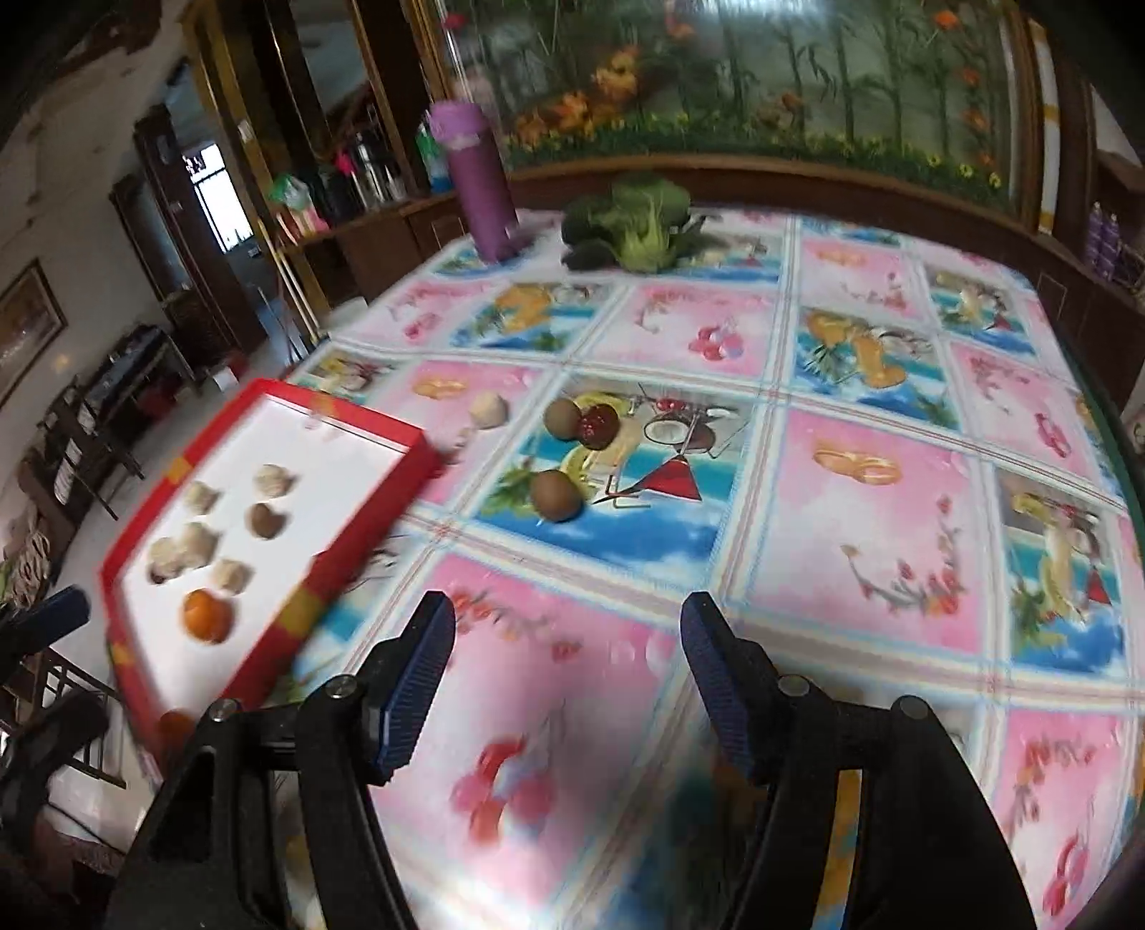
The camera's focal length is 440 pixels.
Who is nearer to the camera, the tray located at (359, 463) or the brown round fruit located at (554, 495)? The brown round fruit.
In this image, is the brown round fruit located at (554, 495) narrower than 1.1 cm? (Y/N) N.
Determine the distance from the tray located at (359, 463) to the brown round fruit located at (554, 495). In cm, please. Roughly 15.0 cm.
